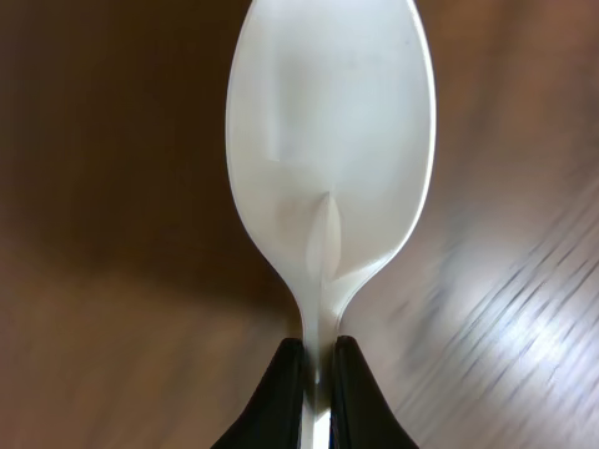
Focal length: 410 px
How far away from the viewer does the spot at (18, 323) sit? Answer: 0.111 meters.
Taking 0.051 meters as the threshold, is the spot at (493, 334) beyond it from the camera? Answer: Yes.
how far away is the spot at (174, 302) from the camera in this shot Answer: 0.106 meters.
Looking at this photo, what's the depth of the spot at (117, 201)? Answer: 0.099 meters.
